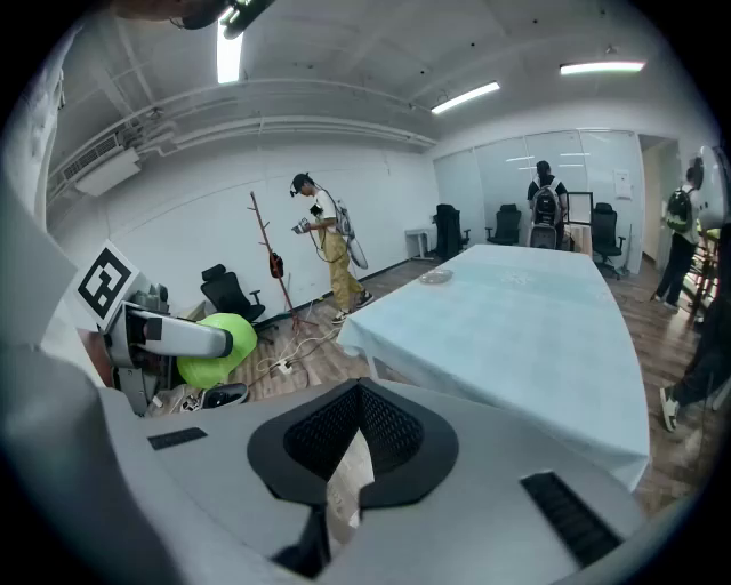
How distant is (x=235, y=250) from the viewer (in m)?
2.13

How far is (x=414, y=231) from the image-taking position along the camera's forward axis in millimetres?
3568

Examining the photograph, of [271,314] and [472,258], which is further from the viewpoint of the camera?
[271,314]

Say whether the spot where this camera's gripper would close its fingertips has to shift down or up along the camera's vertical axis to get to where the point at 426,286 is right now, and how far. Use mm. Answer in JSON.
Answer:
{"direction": "up", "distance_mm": 72}

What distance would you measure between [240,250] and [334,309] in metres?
1.64

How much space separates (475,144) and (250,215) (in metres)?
4.57

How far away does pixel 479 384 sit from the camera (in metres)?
0.26

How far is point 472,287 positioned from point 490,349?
1.080 ft

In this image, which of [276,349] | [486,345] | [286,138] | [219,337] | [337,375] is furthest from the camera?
[286,138]

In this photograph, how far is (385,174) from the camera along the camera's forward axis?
3.18 metres

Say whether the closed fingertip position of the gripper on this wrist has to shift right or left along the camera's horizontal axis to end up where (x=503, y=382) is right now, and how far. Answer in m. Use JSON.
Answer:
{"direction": "right", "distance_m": 0.264}

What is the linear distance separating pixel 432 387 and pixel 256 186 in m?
3.05

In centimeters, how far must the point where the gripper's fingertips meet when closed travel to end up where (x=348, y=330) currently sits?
52.2

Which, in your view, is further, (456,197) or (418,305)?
(456,197)

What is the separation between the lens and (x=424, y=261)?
3747 millimetres

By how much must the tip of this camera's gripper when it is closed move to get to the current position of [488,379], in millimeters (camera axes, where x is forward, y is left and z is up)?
(157, -241, -116)

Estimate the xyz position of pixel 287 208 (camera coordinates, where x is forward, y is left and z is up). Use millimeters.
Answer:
(2403, 1199, 1278)

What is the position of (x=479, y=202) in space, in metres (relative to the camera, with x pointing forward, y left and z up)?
(3.180, -2.548, 1.957)

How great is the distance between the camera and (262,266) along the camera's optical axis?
2367mm

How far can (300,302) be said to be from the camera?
2780mm

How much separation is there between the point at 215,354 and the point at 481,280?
78.9cm

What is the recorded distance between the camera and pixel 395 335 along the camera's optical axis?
1.527 feet

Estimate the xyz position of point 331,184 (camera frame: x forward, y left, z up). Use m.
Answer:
(2.682, 0.565, 1.837)

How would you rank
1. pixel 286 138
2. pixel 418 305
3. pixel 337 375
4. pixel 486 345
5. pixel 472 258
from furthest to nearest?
pixel 286 138, pixel 337 375, pixel 472 258, pixel 418 305, pixel 486 345

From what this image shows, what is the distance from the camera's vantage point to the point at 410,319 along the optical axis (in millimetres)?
512

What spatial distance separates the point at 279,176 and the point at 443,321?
299.5 centimetres

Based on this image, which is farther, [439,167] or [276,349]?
[439,167]
